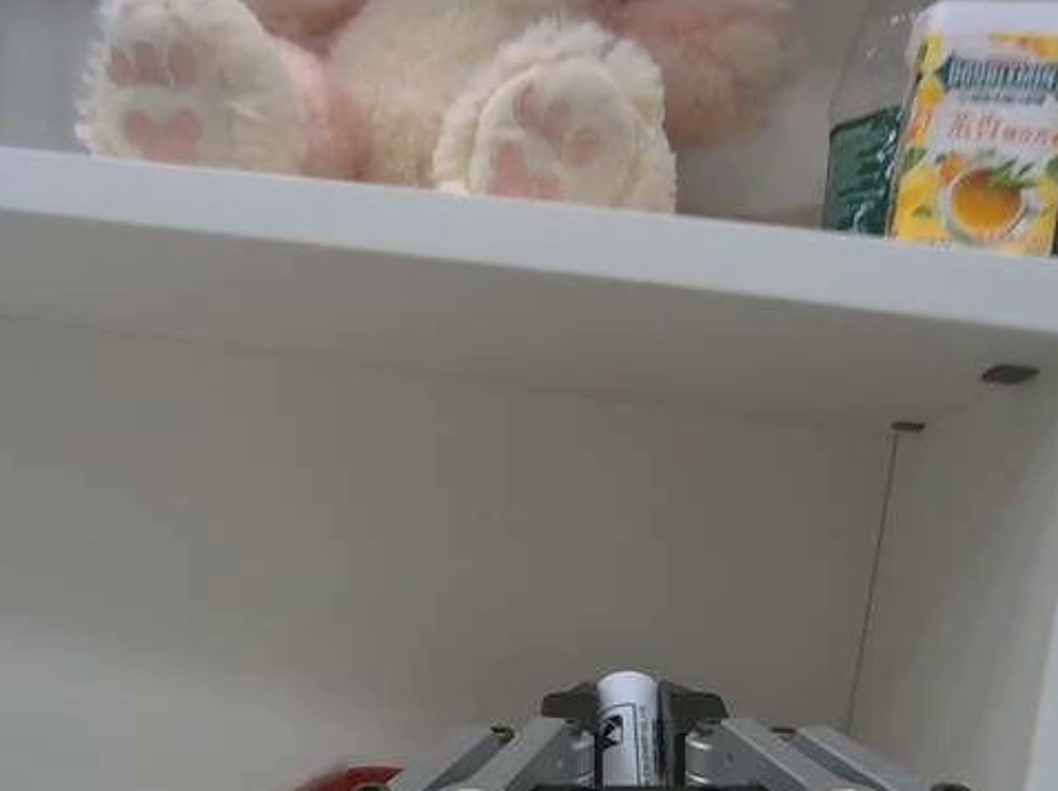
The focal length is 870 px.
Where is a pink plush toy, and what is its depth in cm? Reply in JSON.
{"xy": [531, 85], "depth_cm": 24.3}
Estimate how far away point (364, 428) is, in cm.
47.9
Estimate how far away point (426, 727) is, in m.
0.474
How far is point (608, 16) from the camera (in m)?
0.359
